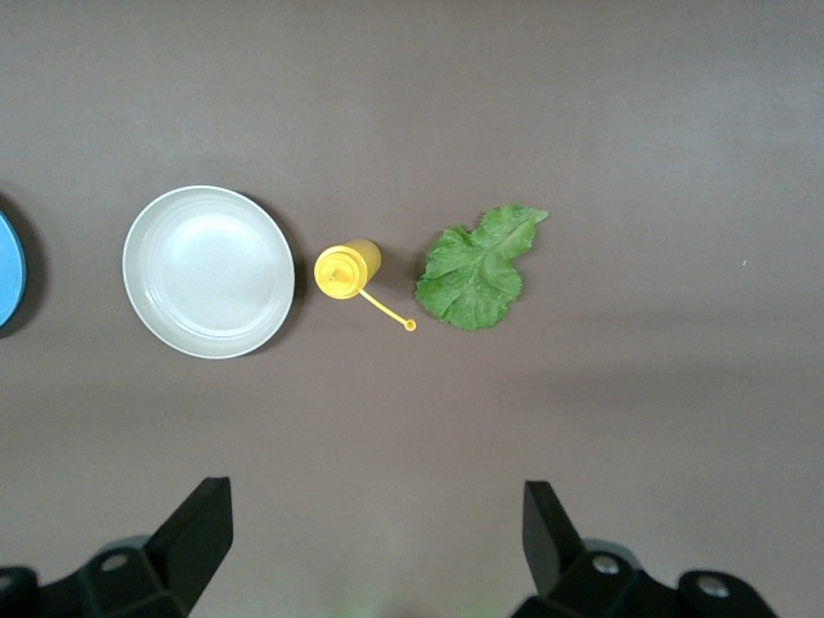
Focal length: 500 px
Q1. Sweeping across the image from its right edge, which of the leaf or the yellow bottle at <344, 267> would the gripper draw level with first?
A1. the leaf

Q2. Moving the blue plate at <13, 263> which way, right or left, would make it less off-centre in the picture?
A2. right

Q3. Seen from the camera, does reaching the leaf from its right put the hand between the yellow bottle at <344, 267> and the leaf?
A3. no

